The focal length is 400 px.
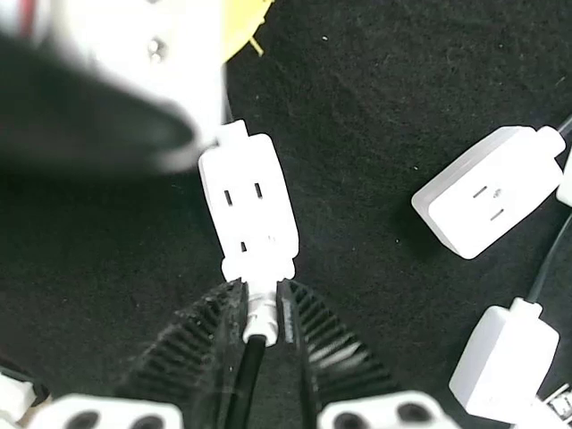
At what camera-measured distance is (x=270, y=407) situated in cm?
21.9

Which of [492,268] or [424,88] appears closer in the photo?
[424,88]

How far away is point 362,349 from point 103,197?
0.407 ft

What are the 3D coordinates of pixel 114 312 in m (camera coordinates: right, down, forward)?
(-0.077, 0.048, 0.189)

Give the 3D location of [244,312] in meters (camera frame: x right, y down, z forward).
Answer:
(-0.011, 0.030, 0.117)

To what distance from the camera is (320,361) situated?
0.087 meters

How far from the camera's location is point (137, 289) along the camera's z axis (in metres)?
0.185

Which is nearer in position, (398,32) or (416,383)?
(398,32)

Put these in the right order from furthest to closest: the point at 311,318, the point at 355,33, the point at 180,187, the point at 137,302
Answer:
the point at 137,302 > the point at 180,187 > the point at 355,33 > the point at 311,318

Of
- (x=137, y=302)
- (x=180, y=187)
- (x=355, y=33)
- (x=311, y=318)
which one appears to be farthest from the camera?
(x=137, y=302)

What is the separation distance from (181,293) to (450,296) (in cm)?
12.7

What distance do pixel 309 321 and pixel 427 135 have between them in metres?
0.097

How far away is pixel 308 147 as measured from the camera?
16.2 cm

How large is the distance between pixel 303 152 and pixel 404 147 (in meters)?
0.041

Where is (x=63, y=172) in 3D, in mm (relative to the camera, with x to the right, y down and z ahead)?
(-86, -15, 161)

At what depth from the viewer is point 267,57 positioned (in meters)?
0.148

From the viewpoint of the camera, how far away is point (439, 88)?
0.155 metres

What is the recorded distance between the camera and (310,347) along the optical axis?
92 mm

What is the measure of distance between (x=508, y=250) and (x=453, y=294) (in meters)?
0.032

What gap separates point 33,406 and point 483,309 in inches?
8.67

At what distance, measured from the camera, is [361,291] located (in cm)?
19.1

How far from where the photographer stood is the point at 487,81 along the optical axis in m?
0.154

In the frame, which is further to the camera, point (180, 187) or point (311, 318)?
point (180, 187)
